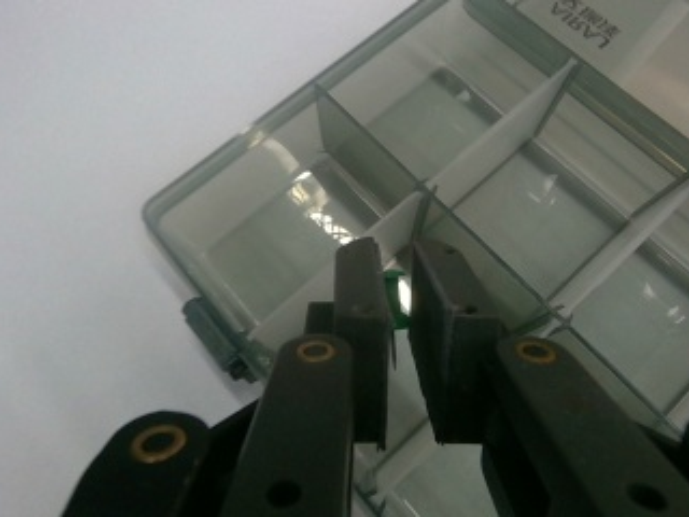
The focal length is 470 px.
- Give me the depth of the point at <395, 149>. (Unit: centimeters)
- 17.8 cm or so.
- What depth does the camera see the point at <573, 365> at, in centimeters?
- Roughly 6.6 cm from the viewpoint.
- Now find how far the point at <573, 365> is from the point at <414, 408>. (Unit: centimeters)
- Close to 8.9 cm.
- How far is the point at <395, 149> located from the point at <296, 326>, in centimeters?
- Roughly 9.0 cm.
